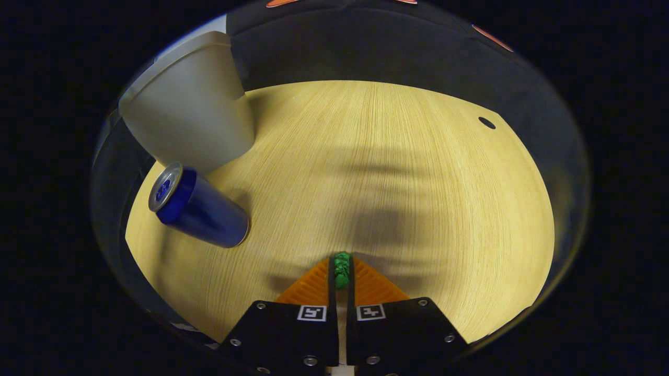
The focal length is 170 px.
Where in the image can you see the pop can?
(198, 208)

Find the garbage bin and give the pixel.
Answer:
(191, 104)

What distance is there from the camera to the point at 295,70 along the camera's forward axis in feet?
1.253

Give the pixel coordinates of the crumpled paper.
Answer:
(342,269)

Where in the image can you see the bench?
(397, 167)
